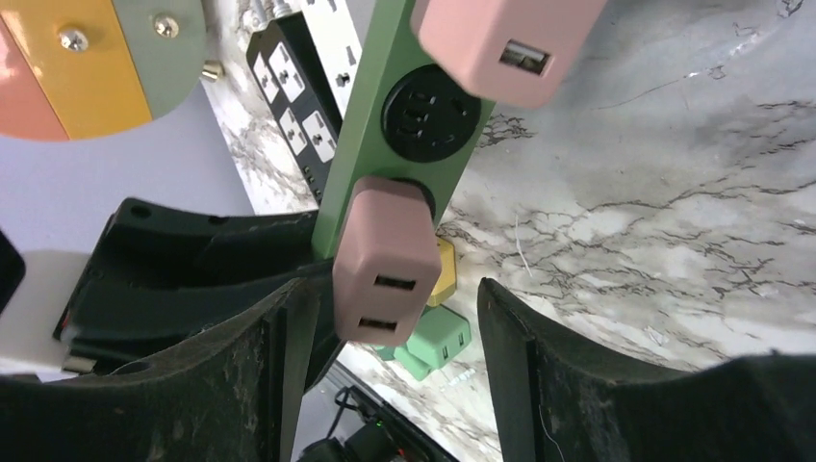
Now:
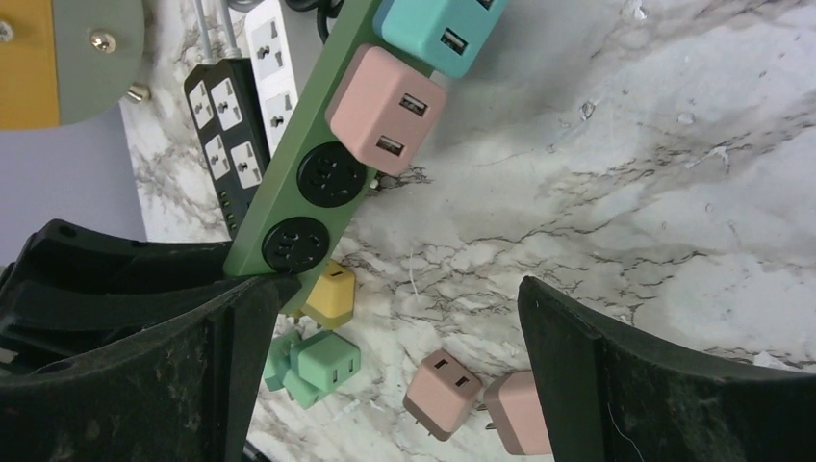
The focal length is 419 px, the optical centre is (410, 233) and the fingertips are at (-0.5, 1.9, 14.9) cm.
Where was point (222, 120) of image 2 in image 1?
[287, 92]
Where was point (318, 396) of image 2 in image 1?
[430, 369]
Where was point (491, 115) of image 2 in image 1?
[615, 35]
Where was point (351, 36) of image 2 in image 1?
out of view
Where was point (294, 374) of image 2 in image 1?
[404, 350]
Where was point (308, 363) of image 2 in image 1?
[416, 340]
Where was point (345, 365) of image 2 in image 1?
[455, 339]
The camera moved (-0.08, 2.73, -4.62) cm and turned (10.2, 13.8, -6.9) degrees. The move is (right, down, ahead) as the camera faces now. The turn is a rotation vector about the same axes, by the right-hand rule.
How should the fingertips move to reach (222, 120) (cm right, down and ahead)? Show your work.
In image 1: (287, 92)
Lens distortion: small
Corrected for the turn = (287, 92) rotated by (-10.2, -13.8, 6.9) degrees = (191, 141)
Parallax in x = 191 - 222 = -31 px
Pixels from centre = 191 - 410 = -219 px
Depth = (focal length · move right - pixels from centre · move ahead) / parallax = (419 · (-0.08) - (-219) · (-4.62)) / (-31) = (-33.52 - 1011.78) / (-31) = -1045.3 / (-31) = 33.7 cm
Right of the camera = (x - centre x) · depth / focal length = (222 - 410) · 33.7 / 419 = -15.1 cm
Down from the camera = (y - centre y) · depth / focal length = (120 - 233) · 33.7 / 419 = -9.1 cm
Offset = (right, down, depth) - fingertips = (-15.1, -9.1, 33.7) - (-0.5, 1.9, 14.9) = (-14.6, -11.0, 18.8) cm
Between the fingers? no
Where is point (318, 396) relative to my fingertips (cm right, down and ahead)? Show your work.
In image 1: (430, 369)
Lens distortion: small
Corrected for the turn = (430, 369) rotated by (-10.2, -13.8, 6.9) degrees = (302, 457)
Parallax in y = 457 - 396 = 61 px
Pixels from centre = 457 - 233 = 224 px
Depth = (focal length · move down - pixels from centre · move ahead) / parallax = (419 · 2.73 - 224 · (-4.62)) / 61 = (1143.87 - (-1034.88)) / 61 = 2178.75 / 61 = 35.7 cm
Right of the camera = (x - centre x) · depth / focal length = (318 - 410) · 35.7 / 419 = -7.8 cm
Down from the camera = (y - centre y) · depth / focal length = (396 - 233) · 35.7 / 419 = 13.9 cm
Offset = (right, down, depth) - fingertips = (-7.8, 13.9, 35.7) - (-0.5, 1.9, 14.9) = (-7.3, 12.0, 20.8) cm
Between the fingers? no
